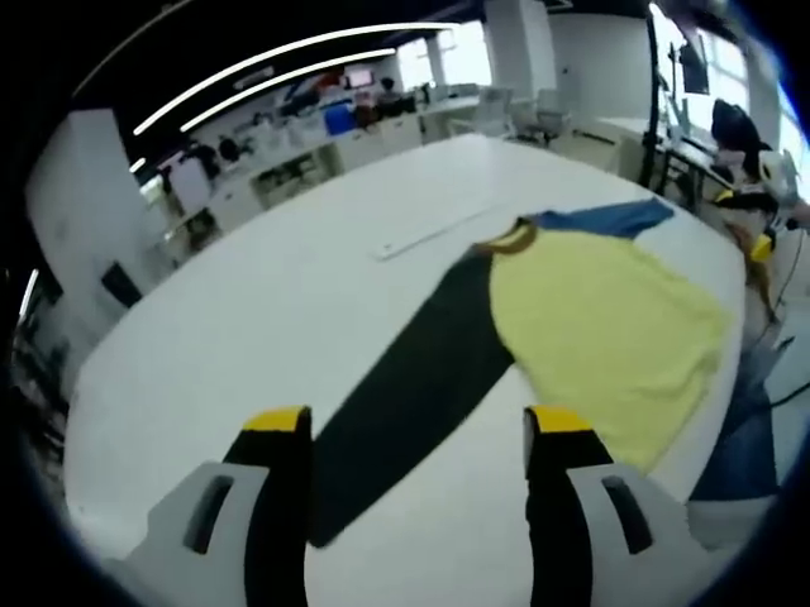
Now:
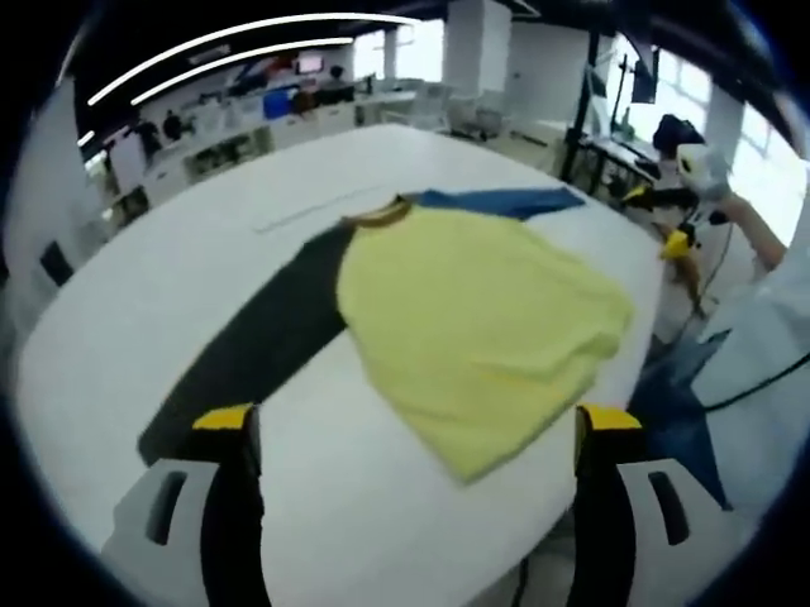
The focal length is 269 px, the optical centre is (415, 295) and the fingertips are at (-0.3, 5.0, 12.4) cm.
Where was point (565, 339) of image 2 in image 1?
[685, 358]
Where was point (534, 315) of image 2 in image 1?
[662, 337]
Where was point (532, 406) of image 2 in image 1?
[666, 422]
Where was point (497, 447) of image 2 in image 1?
[642, 460]
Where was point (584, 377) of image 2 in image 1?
[698, 392]
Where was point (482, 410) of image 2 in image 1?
[633, 429]
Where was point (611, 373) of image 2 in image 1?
[716, 386]
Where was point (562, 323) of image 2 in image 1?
[682, 343]
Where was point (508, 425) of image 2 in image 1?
[650, 440]
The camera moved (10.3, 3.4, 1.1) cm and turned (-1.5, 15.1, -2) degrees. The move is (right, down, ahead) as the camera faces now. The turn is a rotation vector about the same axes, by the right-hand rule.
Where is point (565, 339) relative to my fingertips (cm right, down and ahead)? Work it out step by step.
Same point in image 1: (685, 358)
Lens distortion: too large to triangulate
Depth ≈ 27.1 cm
Right of the camera ≈ 17.2 cm
Down from the camera ≈ 5.0 cm
Offset = (right, down, depth) - fingertips = (17.2, 5.0, 27.1) - (-0.3, 5.0, 12.4) = (17.5, 0.0, 14.7) cm
Between the fingers? no
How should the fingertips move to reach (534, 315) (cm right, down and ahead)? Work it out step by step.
Same point in image 1: (662, 337)
Lens distortion: too large to triangulate
Depth ≈ 29.6 cm
Right of the camera ≈ 14.2 cm
Down from the camera ≈ 2.3 cm
Offset = (right, down, depth) - fingertips = (14.2, 2.3, 29.6) - (-0.3, 5.0, 12.4) = (14.5, -2.7, 17.2) cm
Between the fingers? no
